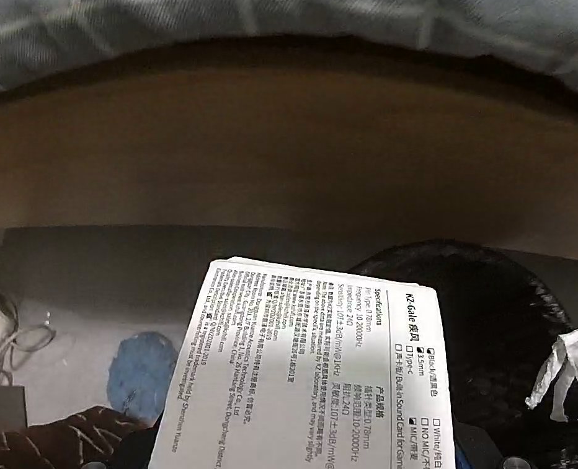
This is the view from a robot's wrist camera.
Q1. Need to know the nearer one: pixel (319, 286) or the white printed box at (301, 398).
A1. The white printed box at (301, 398)

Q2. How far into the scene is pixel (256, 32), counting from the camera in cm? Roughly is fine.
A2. ~10 centimeters

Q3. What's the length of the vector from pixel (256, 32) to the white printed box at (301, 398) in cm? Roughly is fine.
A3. ~10 centimeters

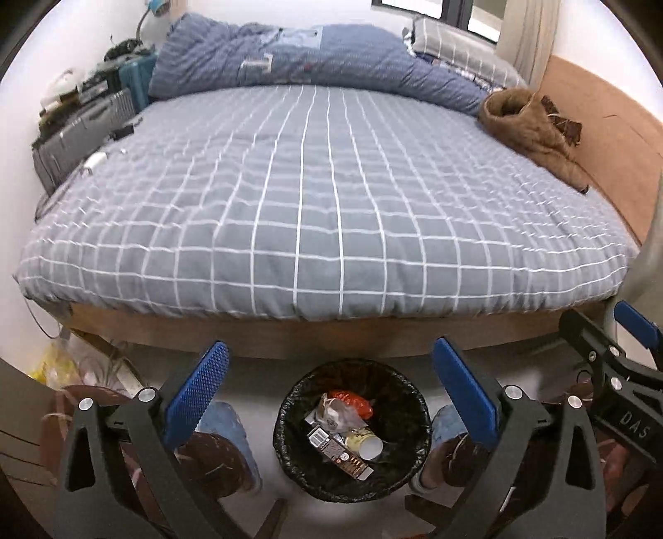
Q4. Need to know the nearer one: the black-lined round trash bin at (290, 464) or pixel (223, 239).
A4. Pixel (223, 239)

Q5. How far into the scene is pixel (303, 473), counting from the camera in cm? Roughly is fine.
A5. ~33 centimeters

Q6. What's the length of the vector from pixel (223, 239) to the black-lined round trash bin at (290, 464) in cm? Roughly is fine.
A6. ~37 centimeters

